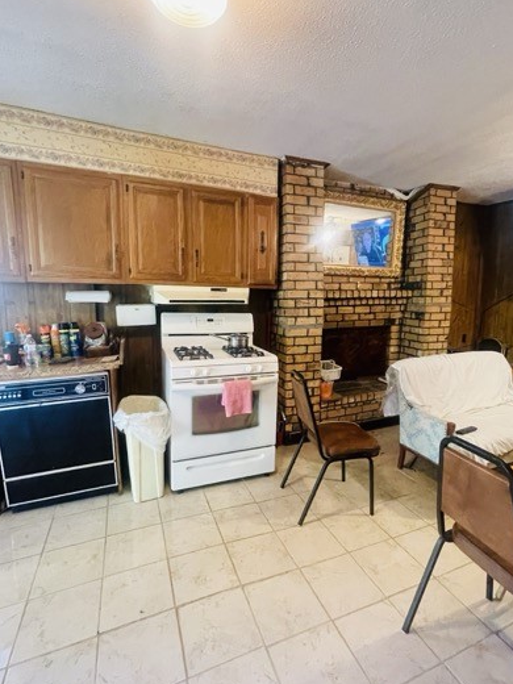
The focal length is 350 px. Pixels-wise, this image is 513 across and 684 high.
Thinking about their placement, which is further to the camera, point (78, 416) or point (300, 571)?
point (78, 416)

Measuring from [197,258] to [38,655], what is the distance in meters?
2.38

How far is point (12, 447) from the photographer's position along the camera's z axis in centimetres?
223

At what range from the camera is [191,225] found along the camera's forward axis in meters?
2.76

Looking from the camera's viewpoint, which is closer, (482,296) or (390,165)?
(390,165)

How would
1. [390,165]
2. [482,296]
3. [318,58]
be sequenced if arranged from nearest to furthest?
[318,58] → [390,165] → [482,296]

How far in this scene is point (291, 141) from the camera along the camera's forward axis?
260cm

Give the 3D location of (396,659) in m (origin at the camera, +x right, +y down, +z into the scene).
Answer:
(0.56, 1.25, 1.36)

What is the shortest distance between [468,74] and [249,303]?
2.21m

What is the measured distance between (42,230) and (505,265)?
468 centimetres

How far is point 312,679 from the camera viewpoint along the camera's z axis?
1301 millimetres

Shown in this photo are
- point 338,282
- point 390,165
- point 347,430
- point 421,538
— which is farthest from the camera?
point 338,282

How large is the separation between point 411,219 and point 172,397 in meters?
3.09

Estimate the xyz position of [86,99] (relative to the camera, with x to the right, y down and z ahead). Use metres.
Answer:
(-1.01, -1.45, 2.16)

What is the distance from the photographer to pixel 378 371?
399cm

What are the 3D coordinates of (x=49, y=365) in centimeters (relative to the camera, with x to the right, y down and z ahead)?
(-135, 15, 237)

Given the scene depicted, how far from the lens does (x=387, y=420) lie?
377cm

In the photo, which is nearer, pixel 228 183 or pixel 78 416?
pixel 78 416

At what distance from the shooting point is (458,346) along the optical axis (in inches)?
169

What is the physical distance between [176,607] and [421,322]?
3249 millimetres

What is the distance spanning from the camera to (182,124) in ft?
7.92

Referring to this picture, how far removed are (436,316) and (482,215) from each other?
1.66m

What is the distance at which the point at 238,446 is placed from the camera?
258 centimetres
